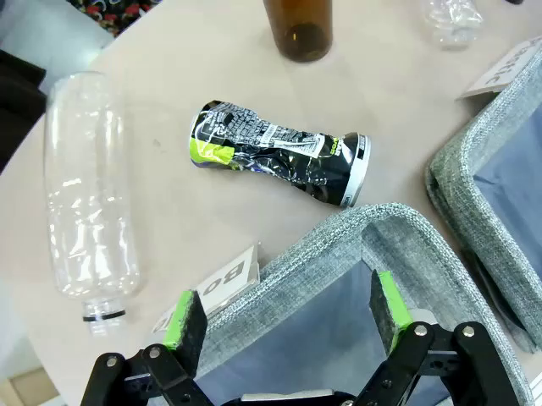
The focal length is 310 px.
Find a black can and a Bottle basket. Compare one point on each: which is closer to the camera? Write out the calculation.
Black can: pixel (279, 152), depth ≈ 20.9 cm
Bottle basket: pixel (356, 229), depth ≈ 17.3 cm
Compare the depths: 17.3 < 20.9
Closer to the camera: Bottle basket
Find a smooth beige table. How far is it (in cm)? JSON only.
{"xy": [170, 101], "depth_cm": 27.6}
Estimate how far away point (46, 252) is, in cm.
28.5
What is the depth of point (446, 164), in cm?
17.8
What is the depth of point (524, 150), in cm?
21.4
